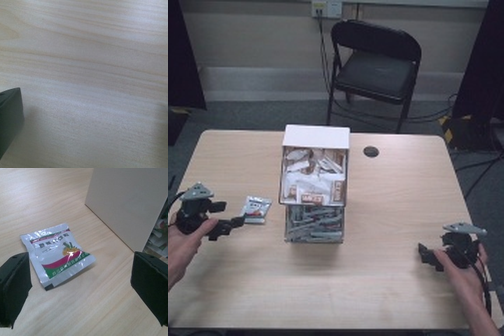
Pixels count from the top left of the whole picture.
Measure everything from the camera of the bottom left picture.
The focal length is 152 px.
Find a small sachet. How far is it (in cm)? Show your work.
Position in the image: (58, 254)
Opposite edges: (32, 263), (78, 243)
Apparent span = √((78 - 32)² + (263 - 243)²) = 50 px
True span ≈ 6.5 cm
Depth = focal length × true span / apparent span = 152 × 6.5 / 50 = 19.8 cm
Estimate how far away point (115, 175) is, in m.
0.184
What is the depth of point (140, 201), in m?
0.171
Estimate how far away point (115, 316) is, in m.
0.165
